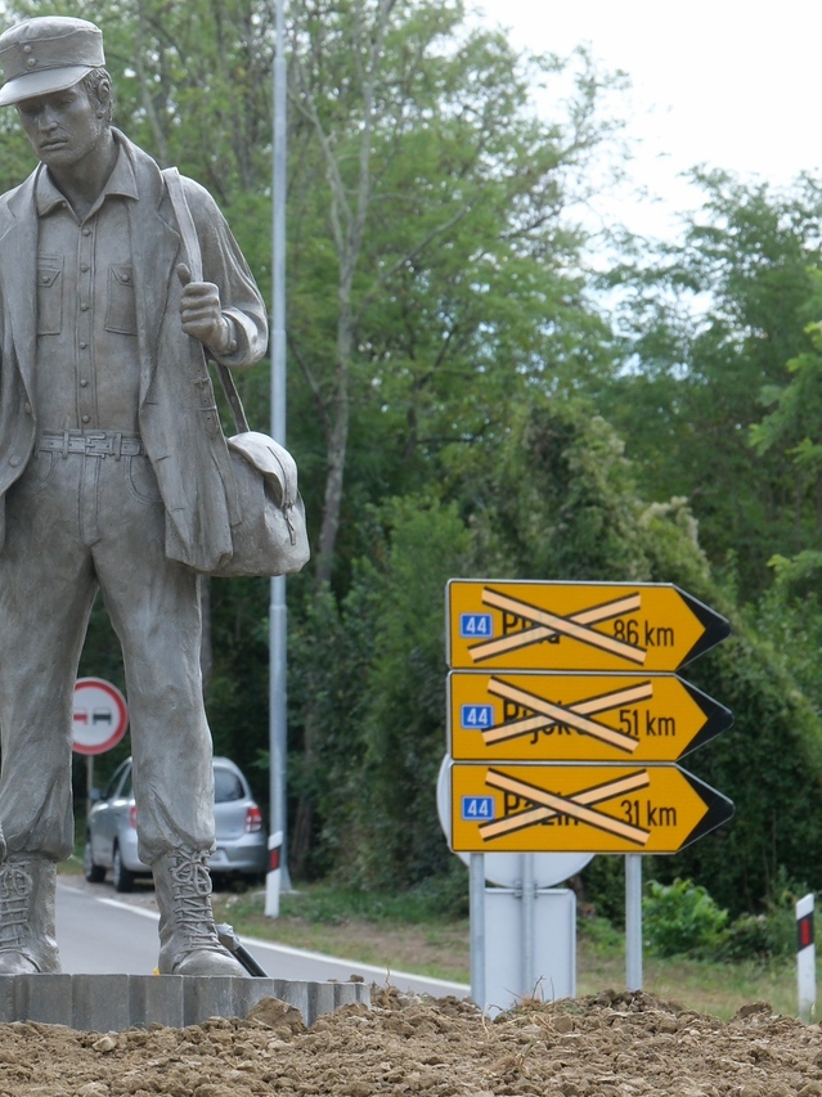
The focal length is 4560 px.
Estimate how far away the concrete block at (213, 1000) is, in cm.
1193.1
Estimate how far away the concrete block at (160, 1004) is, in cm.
1181.4
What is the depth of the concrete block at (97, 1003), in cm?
1179.1
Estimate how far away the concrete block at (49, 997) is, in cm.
1182.2
